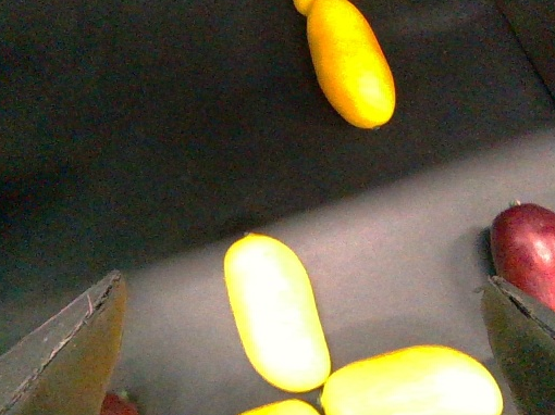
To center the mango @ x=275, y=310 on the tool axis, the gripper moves 0.3 centimetres left and 14.7 centimetres down.
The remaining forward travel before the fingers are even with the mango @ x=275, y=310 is 13.9 centimetres.
